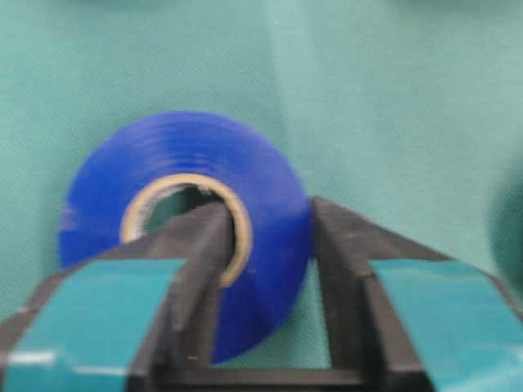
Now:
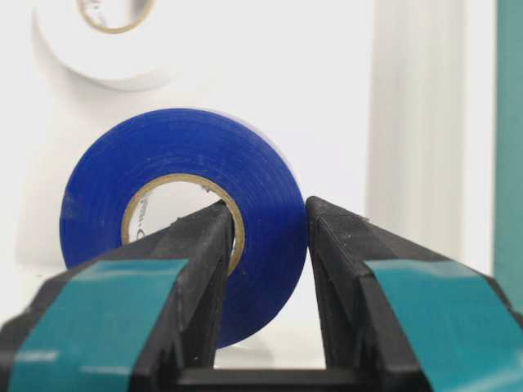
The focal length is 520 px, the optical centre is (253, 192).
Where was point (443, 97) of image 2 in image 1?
out of view
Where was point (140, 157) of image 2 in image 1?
moved
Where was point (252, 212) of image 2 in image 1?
moved
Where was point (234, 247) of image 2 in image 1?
moved
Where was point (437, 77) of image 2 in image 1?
out of view
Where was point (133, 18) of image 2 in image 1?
out of view
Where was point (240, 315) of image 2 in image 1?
moved
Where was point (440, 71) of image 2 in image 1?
out of view
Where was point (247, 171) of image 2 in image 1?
moved
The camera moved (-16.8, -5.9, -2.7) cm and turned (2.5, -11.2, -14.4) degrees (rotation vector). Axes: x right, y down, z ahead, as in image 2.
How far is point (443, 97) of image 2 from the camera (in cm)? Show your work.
In image 1: out of view, so can't triangulate
Depth by eye ≈ 19.3 cm
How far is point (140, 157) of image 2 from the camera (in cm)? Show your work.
In image 1: it moved, so can't triangulate
Depth by eye ≈ 12.9 cm
